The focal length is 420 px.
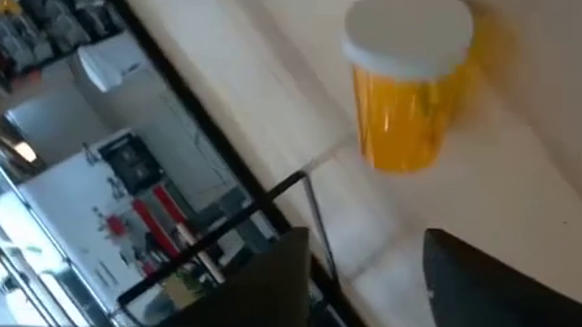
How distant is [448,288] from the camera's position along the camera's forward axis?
0.086 m

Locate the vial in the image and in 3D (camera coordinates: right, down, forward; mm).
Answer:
(411,74), at (40, -30, 138)

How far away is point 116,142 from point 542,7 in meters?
4.772

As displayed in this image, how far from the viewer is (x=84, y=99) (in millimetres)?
4537

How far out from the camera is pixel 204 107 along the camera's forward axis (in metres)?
0.529

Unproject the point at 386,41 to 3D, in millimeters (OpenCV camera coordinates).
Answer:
(32, -41, 139)

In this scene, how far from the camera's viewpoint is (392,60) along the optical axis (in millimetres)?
136

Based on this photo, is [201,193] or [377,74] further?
[201,193]

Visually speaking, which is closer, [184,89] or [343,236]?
[343,236]

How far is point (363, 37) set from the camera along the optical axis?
0.142 m

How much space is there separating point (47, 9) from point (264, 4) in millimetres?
3831

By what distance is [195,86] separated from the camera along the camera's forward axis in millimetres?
509

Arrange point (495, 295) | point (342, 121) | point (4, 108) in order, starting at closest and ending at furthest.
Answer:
point (495, 295)
point (342, 121)
point (4, 108)

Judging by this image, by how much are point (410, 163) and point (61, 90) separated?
494.4cm

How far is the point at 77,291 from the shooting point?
450.4cm

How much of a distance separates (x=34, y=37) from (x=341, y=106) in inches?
153.23

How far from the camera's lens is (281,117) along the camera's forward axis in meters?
0.351

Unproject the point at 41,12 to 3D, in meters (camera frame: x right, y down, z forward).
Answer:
(-1.890, -1.152, 3.451)
